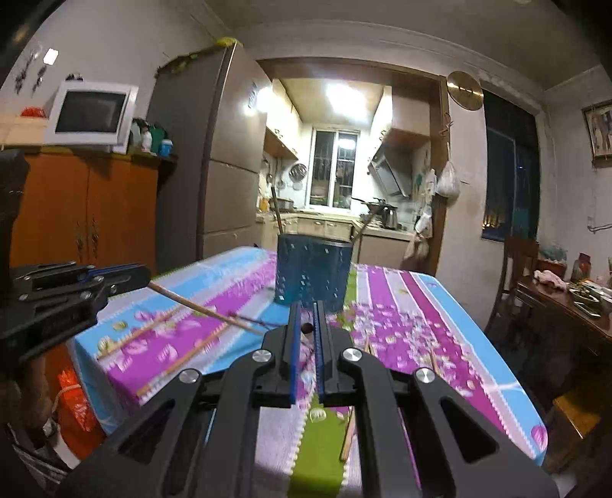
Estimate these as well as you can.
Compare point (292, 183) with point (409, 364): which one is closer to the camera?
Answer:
point (409, 364)
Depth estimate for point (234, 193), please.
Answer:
1.2 m
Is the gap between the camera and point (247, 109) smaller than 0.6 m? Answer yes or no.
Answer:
no
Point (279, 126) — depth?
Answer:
2.4 m
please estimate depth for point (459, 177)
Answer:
1.4 m
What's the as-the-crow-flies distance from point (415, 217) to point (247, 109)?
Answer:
1.7 m
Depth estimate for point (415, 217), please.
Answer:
2.1 m
